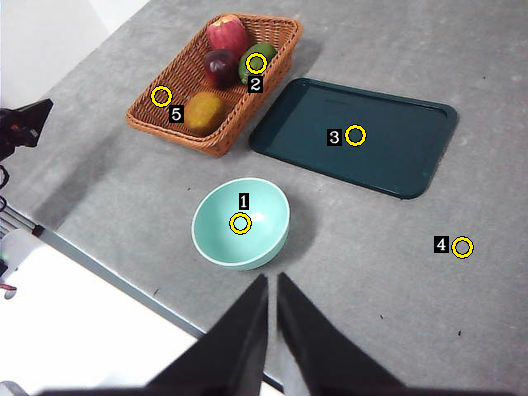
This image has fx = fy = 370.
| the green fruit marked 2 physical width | 4.3 centimeters |
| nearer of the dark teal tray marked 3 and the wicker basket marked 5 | The dark teal tray |
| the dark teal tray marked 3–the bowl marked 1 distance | 20.8 centimeters |
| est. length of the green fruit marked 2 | 7.3 centimeters |
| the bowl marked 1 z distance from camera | 48.3 centimeters |
